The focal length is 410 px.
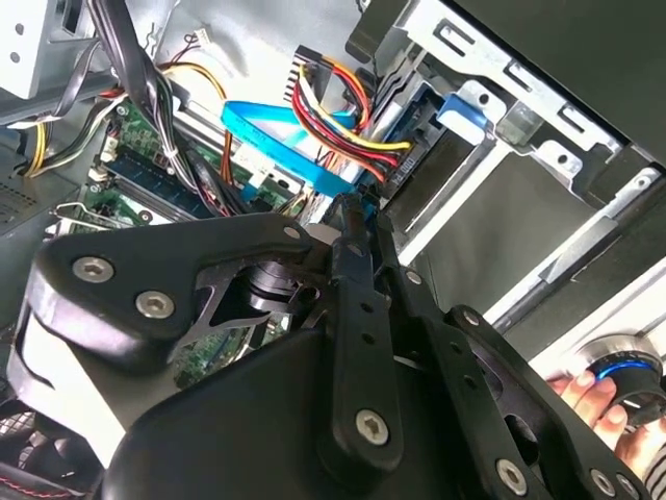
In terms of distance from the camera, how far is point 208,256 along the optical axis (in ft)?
0.28

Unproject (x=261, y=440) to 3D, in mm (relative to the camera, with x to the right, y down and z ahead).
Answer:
(-10, 28, 61)

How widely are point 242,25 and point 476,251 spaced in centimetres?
21.3

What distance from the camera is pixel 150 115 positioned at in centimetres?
22.7

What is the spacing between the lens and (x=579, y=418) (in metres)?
0.09

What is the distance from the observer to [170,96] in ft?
0.75

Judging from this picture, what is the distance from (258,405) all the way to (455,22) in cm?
11.4

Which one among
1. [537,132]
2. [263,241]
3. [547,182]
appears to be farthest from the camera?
[547,182]

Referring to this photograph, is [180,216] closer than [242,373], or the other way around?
[242,373]

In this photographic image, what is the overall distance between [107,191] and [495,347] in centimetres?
32.1

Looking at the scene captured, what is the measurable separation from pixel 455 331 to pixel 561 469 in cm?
3.4

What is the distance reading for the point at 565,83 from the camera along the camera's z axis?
118 mm

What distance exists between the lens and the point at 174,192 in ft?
1.00

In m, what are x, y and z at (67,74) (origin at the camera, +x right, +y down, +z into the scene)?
(-0.142, -0.093, 0.219)

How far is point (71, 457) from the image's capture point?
12.25 inches

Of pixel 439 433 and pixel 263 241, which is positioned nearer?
pixel 439 433

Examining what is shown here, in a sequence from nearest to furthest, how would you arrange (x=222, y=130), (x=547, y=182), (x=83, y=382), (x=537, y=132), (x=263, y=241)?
1. (x=83, y=382)
2. (x=263, y=241)
3. (x=537, y=132)
4. (x=547, y=182)
5. (x=222, y=130)

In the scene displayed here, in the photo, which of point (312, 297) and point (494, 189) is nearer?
point (312, 297)

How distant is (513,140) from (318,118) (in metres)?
0.07

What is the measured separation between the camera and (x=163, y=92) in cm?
22.4

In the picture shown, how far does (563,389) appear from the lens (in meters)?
0.38

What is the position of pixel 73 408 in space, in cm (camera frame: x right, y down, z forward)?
(-4.3, 2.7, 6.7)

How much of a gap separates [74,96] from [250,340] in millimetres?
194
